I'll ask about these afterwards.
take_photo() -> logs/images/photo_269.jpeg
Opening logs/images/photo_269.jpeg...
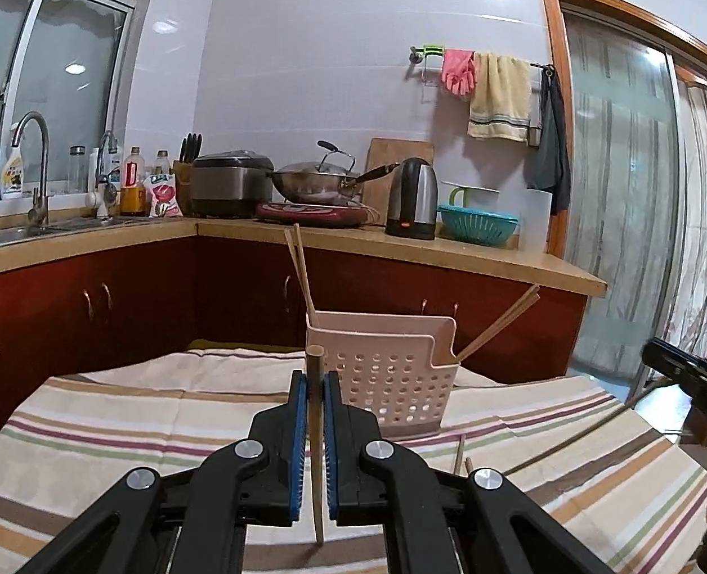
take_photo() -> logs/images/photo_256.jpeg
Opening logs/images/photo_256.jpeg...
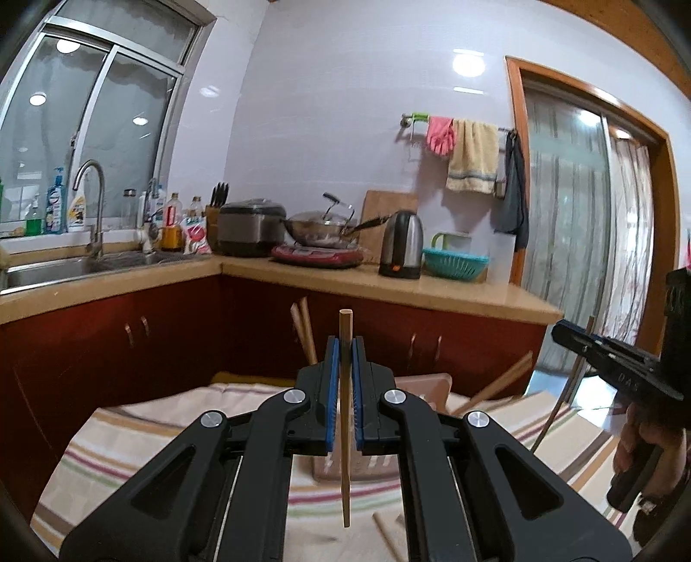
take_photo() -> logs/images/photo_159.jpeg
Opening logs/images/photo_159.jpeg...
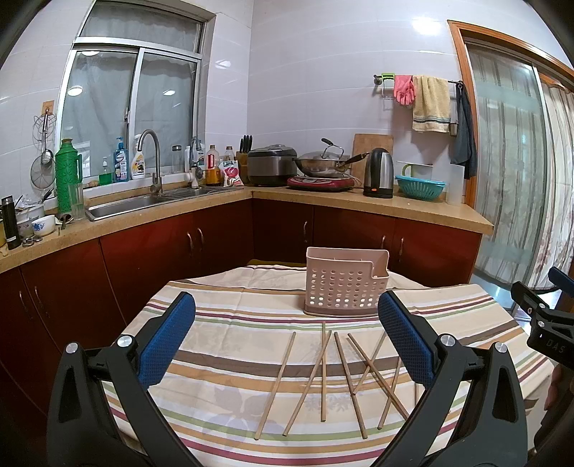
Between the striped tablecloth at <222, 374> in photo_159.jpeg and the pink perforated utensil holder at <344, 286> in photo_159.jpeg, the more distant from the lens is the pink perforated utensil holder.
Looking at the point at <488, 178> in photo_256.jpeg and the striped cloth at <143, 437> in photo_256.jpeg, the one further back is the point at <488, 178> in photo_256.jpeg.
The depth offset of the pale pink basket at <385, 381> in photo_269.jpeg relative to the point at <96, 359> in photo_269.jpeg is -271 mm.
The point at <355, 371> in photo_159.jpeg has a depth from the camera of 324 mm.
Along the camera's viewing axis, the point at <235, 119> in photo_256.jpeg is 1467 mm out.
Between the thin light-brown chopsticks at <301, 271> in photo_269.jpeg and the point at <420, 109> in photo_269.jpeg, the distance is 1159 mm.
